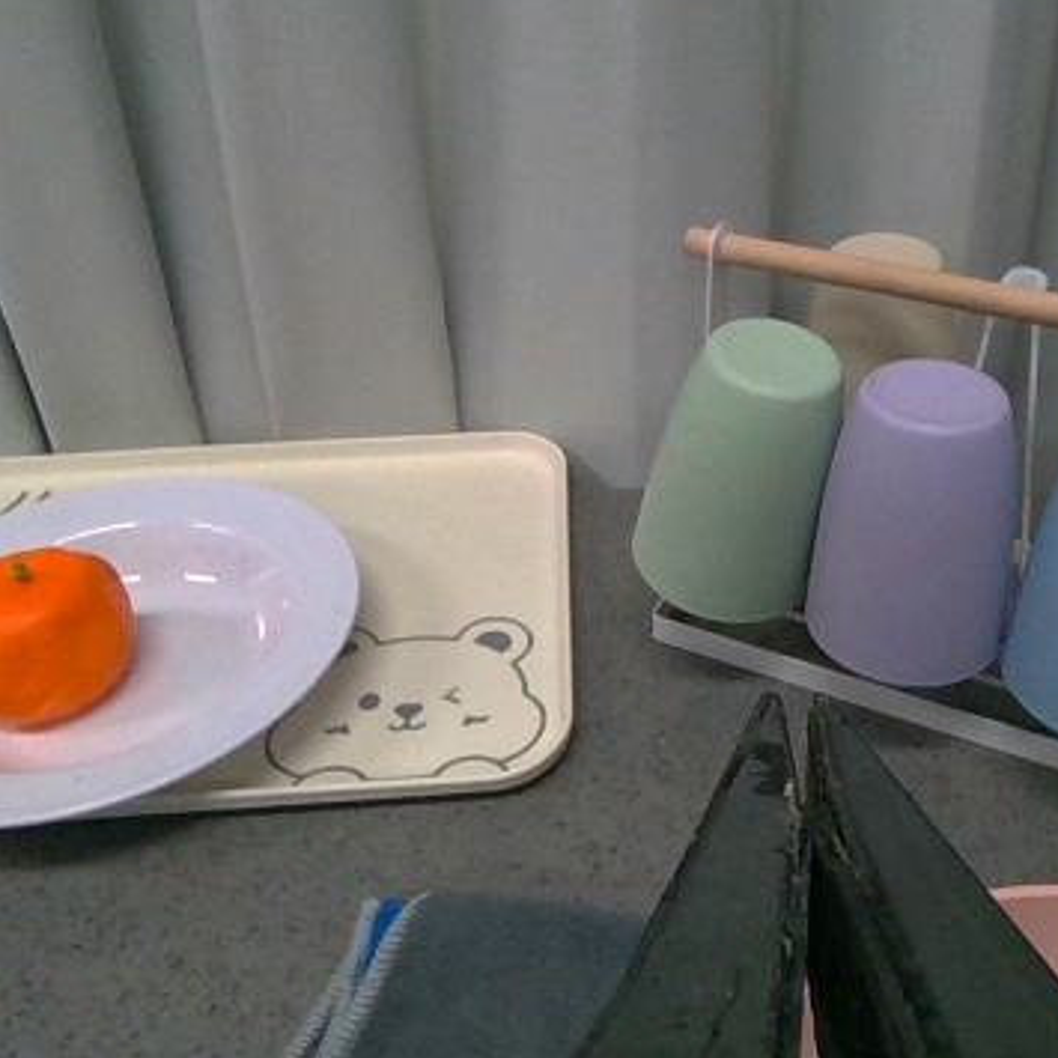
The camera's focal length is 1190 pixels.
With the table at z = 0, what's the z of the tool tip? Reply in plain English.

The tips are 28.7 centimetres up.

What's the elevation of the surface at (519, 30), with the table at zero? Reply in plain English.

Its height is 24.9 centimetres.

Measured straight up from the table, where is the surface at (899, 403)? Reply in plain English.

Its height is 16.5 centimetres.

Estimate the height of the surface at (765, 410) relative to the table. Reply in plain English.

It's 15.3 centimetres up.

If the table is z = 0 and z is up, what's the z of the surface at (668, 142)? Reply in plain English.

It's 19.8 centimetres up.

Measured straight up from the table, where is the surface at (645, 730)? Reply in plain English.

It's 0.0 centimetres up.

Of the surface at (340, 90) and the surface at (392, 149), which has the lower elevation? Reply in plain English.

It's the surface at (392, 149).

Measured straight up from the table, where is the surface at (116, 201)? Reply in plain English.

Its height is 17.1 centimetres.

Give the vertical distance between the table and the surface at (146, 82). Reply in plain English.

It's 22.5 centimetres up.

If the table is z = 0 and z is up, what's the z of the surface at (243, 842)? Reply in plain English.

Its height is 0.0 centimetres.

